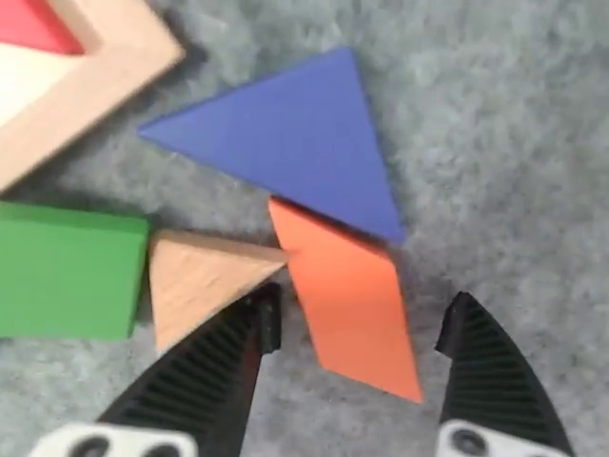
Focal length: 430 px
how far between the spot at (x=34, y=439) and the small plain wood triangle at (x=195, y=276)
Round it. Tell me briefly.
~8 cm
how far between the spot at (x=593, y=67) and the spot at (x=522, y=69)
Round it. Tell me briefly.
~2 cm
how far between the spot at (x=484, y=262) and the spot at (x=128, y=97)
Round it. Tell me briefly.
~10 cm
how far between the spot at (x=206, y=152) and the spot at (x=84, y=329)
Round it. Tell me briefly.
~5 cm
